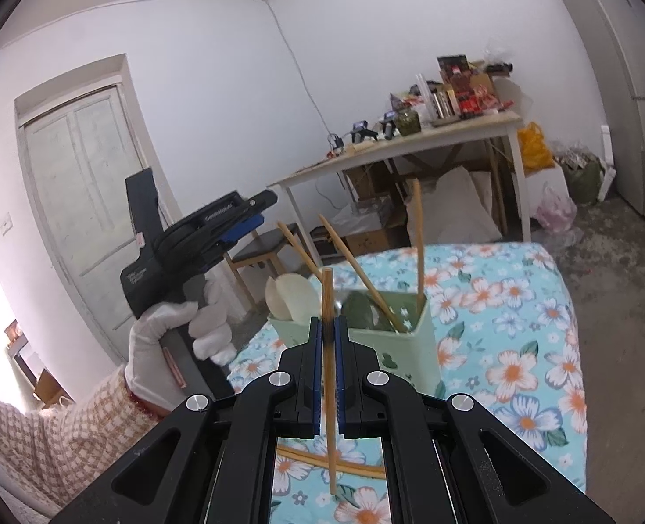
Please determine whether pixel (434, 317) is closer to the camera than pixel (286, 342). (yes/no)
No
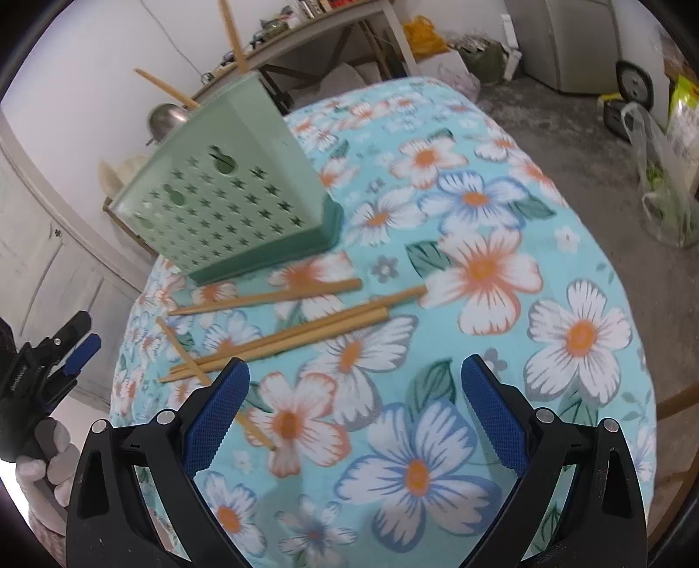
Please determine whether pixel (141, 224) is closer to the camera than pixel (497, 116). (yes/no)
Yes
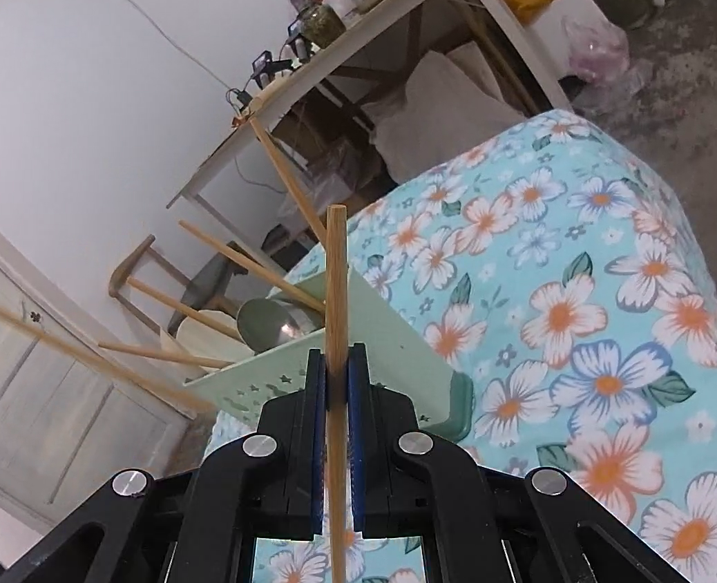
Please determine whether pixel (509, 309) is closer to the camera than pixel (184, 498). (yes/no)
No
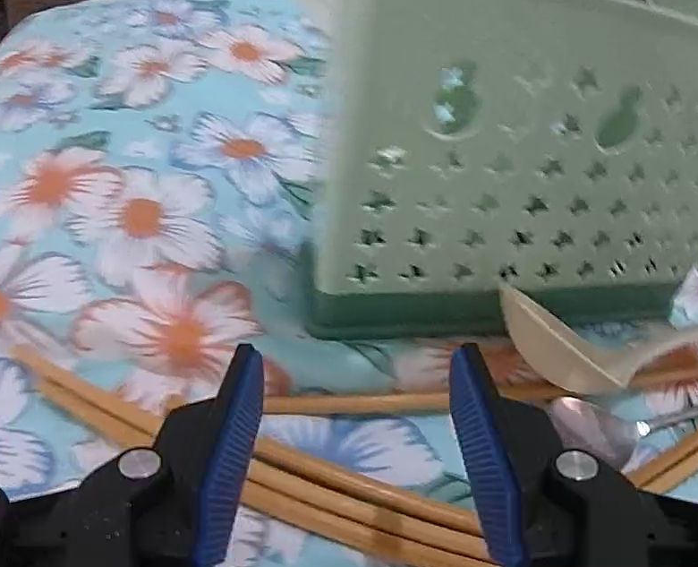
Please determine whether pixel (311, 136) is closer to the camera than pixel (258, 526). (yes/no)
No
